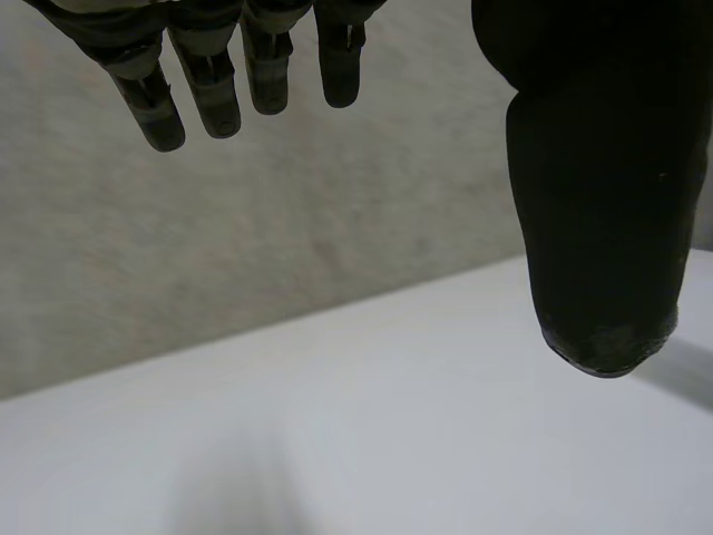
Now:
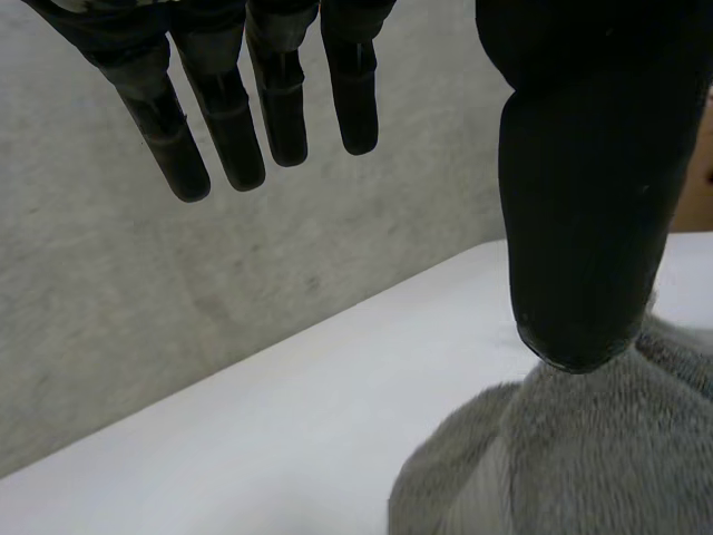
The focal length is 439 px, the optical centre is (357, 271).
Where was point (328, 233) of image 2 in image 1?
[446, 198]
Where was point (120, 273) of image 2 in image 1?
[254, 205]
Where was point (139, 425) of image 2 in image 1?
[252, 344]
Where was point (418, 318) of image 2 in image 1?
[522, 301]
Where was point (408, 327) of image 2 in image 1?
[511, 307]
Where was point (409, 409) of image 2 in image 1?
[506, 390]
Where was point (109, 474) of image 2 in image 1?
[228, 381]
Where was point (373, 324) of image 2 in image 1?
[475, 297]
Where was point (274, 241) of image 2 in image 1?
[394, 198]
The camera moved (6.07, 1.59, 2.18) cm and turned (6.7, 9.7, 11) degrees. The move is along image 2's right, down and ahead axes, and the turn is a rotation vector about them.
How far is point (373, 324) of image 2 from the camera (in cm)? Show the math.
In image 1: (475, 297)
Lens distortion: small
With the camera's turn undone = (475, 297) rotated by (-6.7, -9.7, -11) degrees = (407, 332)
Shift in x = 407 − 373 = 34 px
Pixels from centre = 407 − 357 = 50 px
Depth = (focal length × move right − pixels from centre × move ahead) ÷ shift = (439 × 6.07 − 50 × 2.18) ÷ 34 = (2664.73 − 109) ÷ 34 = 2555.73 ÷ 34 = 75.2 cm
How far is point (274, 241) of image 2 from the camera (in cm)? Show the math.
In image 1: (394, 198)
Lens distortion: small
With the camera's turn undone = (394, 198) rotated by (-6.7, -9.7, -11) degrees = (310, 251)
Shift in x = 310 − 274 = 36 px
Pixels from centre = 310 − 357 = -47 px
Depth = (focal length × move right − pixels from centre × move ahead) ÷ shift = (439 × 6.07 − (-47) × 2.18) ÷ 36 = (2664.73 − (-102.46)) ÷ 36 = 2767.19 ÷ 36 = 76.9 cm
